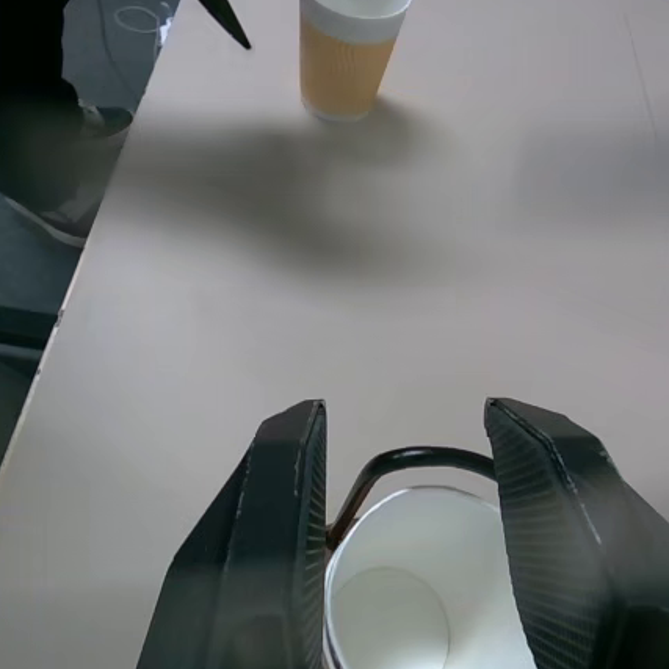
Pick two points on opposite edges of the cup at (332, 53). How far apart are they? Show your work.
True size ≈ 5.8 cm
Opposite edges: (301, 53), (390, 53)
Size in the image = 390 - 301 = 89 px
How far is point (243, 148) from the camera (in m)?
0.399
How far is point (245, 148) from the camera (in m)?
0.399
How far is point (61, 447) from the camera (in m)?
0.287
